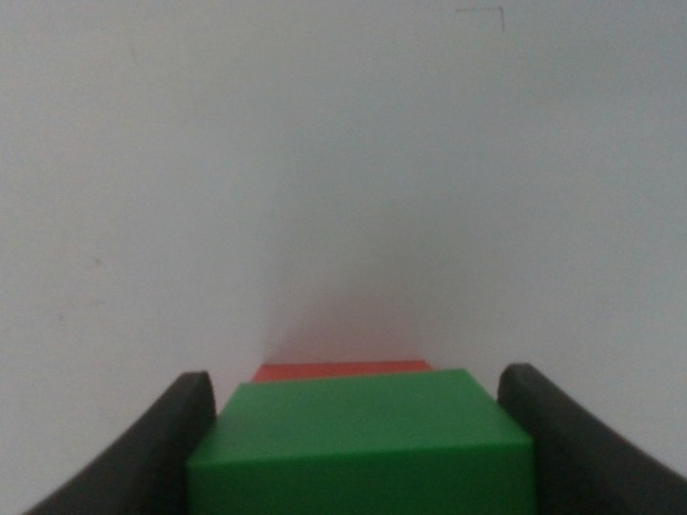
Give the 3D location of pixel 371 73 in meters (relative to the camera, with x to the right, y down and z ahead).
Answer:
(0.008, -0.056, 0.197)

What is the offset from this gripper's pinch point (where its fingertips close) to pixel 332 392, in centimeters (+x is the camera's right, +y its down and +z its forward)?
(-0.6, -0.1, 2.7)

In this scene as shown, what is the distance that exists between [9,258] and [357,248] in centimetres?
10.1

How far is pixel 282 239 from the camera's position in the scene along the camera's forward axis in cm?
19.2

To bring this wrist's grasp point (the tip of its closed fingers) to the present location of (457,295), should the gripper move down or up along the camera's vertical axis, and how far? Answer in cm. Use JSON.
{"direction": "up", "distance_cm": 2.0}

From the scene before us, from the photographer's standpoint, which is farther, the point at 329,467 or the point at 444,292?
the point at 444,292

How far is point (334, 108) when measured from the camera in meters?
0.195

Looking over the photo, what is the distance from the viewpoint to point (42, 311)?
187 millimetres

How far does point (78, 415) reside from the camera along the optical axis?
187 millimetres

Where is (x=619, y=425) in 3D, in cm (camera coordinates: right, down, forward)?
(8.3, 5.1, 19.7)

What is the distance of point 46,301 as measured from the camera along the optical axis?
7.37 inches

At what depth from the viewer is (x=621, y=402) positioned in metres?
0.198

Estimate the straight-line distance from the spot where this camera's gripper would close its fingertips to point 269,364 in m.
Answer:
0.076

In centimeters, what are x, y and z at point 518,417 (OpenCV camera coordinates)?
(2.8, 2.6, 10.5)

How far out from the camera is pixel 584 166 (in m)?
0.201

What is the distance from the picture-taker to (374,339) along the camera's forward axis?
0.195 meters

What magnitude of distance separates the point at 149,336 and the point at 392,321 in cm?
7.2

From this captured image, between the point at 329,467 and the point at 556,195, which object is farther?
the point at 556,195

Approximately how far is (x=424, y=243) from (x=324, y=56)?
6.4 centimetres

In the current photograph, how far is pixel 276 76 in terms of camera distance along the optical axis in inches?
7.62

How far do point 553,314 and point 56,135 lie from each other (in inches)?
6.18

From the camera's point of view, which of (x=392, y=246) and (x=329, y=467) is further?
(x=392, y=246)

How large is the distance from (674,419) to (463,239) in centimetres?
8.5

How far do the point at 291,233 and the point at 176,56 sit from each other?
62 mm

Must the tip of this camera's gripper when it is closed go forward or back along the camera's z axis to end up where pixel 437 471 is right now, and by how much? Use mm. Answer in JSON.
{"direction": "back", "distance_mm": 23}
